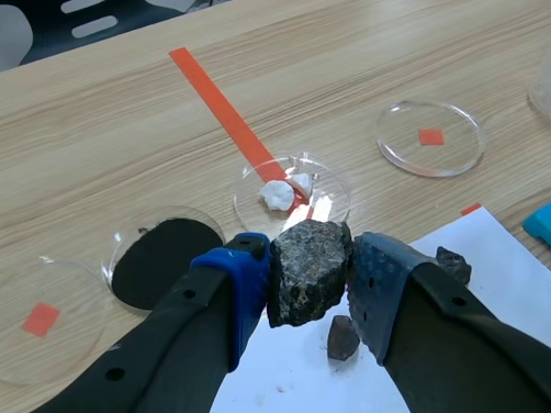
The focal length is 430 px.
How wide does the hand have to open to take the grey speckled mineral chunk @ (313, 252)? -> 0.024 m.
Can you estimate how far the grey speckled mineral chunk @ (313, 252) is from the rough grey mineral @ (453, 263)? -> 0.175 m.
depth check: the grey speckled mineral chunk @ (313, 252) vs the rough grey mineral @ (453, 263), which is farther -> The rough grey mineral.
